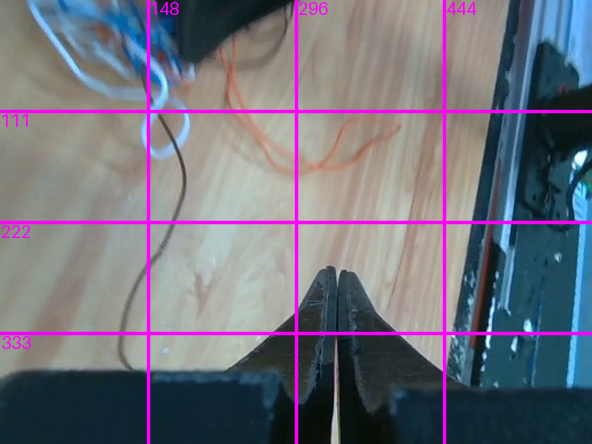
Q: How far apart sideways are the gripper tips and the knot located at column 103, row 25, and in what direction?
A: left: 4.8 in
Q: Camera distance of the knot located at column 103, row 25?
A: approx. 9.9 in
